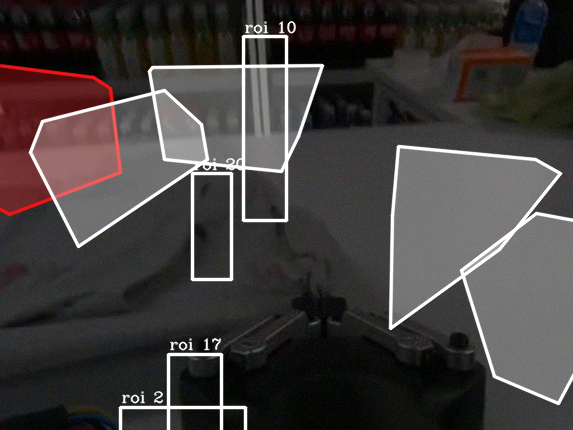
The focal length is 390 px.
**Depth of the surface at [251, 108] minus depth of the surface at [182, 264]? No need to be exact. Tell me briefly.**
That's about 97 cm.

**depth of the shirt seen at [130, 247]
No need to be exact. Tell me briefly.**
It's about 34 cm away.

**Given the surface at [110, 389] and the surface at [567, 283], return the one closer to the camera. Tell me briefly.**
The surface at [110, 389], it seems.

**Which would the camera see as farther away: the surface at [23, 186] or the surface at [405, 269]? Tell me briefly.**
The surface at [23, 186] is the farther one.

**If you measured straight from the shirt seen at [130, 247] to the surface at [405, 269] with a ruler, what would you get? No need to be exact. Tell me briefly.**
That's roughly 24 cm.

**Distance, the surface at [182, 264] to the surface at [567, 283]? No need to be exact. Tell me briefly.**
I'd say 32 cm.

